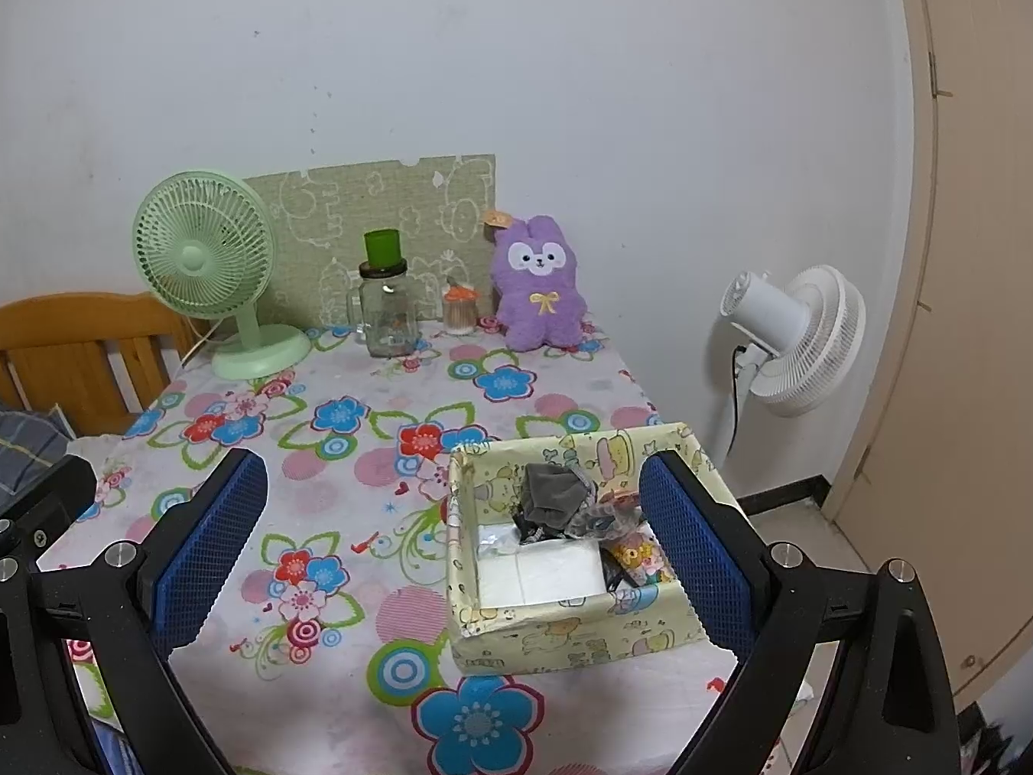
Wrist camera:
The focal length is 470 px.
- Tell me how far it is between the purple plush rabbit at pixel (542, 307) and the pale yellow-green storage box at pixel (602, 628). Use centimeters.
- 50.6 centimeters
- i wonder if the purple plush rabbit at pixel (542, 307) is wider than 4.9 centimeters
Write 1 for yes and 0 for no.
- 1
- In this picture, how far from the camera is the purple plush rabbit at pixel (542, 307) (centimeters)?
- 68.4 centimeters
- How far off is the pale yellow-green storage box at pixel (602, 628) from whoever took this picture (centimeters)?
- 22.1 centimeters
